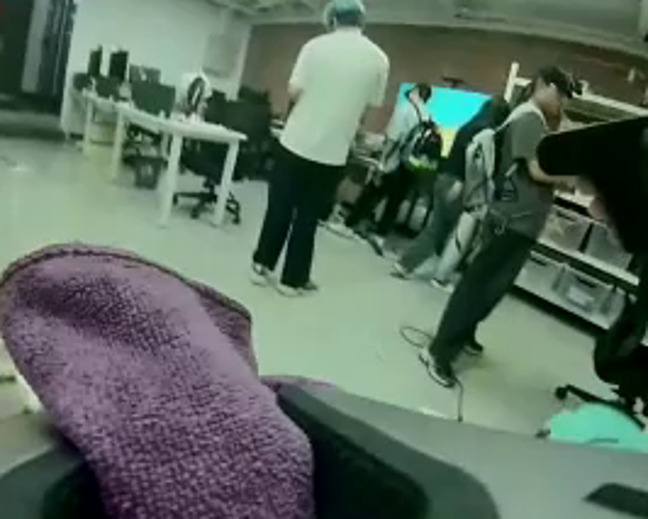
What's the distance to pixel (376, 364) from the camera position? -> Roughly 183.3 cm
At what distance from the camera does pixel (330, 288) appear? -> Roughly 243.9 cm
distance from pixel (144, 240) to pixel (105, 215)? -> Roughly 44.8 cm
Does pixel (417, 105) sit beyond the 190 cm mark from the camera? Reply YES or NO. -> YES
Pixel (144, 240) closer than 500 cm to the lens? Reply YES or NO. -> YES
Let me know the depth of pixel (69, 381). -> Roughly 6.8 cm
